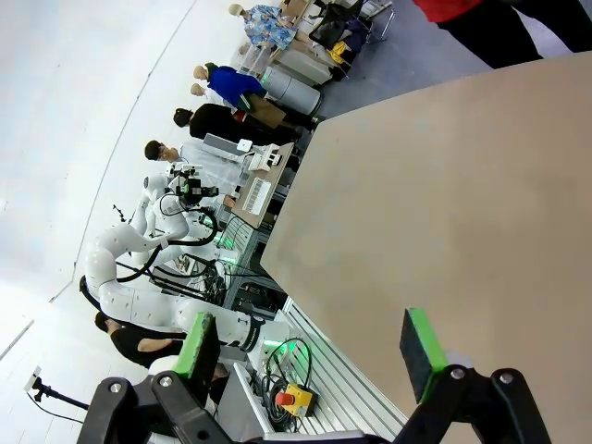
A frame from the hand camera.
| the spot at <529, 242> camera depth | 13.8 in. |
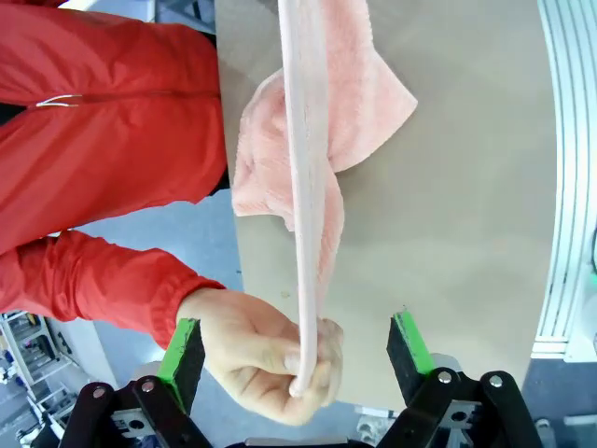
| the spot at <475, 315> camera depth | 20.6 in. |
